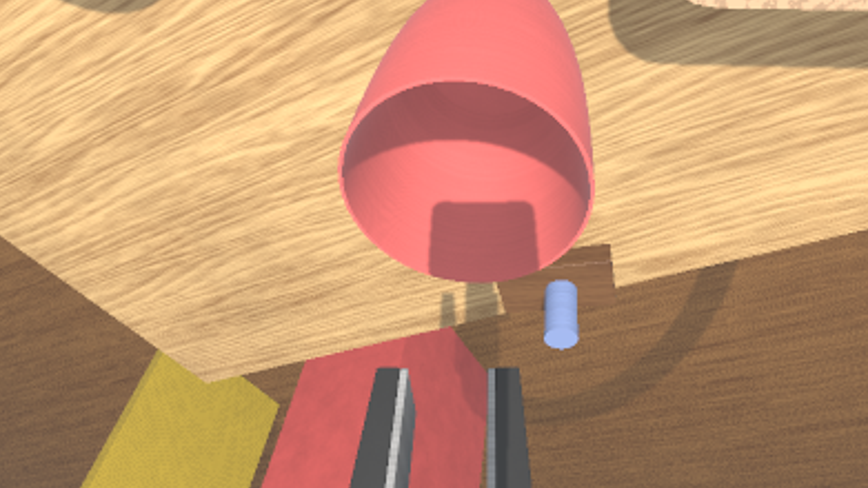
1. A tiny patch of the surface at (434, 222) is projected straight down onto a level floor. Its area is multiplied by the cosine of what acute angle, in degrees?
89°.
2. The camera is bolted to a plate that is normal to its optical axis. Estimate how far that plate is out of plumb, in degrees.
45°.
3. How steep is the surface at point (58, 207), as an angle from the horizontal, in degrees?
0°.
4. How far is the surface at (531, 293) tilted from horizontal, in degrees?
0°.
